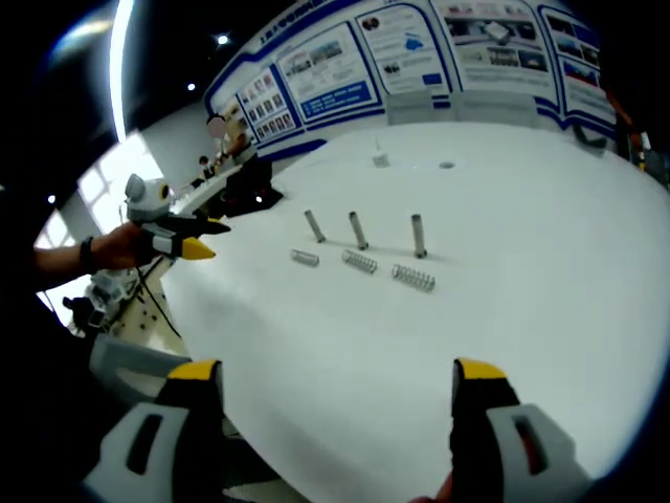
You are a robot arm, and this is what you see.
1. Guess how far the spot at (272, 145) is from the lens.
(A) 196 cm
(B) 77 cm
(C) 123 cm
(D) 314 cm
(D) 314 cm
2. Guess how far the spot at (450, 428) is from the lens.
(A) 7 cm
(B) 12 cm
(B) 12 cm
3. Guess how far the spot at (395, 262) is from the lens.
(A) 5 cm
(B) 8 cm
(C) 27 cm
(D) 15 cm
(C) 27 cm
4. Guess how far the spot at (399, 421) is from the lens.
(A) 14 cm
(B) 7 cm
(A) 14 cm
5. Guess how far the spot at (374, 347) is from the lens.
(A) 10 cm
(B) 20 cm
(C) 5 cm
(B) 20 cm
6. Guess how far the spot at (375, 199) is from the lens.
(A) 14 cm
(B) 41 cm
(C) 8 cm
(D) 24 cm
(B) 41 cm
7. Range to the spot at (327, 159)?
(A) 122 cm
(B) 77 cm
(B) 77 cm
